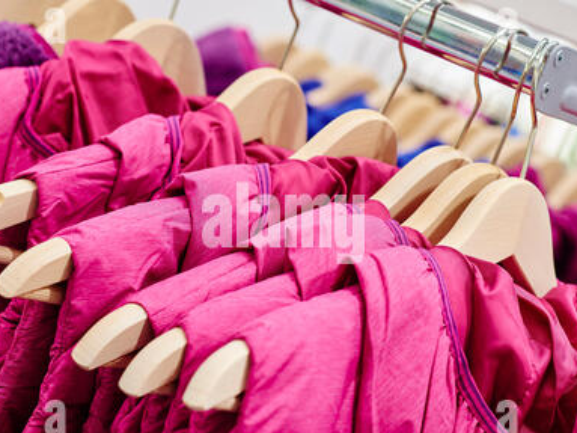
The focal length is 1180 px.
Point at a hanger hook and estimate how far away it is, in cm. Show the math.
Location: (532, 106)
Edge pixels: (523, 178), (544, 42)
Size in the image = sqrt((544 - 523)^2 + (178 - 42)^2) = 138 px
Actual size: about 8.7 cm
Depth = focal length * actual size / size in the image = 1180 * 8.7 / 138 = 74.4 cm
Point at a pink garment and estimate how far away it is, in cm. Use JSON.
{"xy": [427, 365], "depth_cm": 64.3}
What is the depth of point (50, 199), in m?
0.706
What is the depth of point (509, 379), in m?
0.679
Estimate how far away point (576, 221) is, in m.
1.047
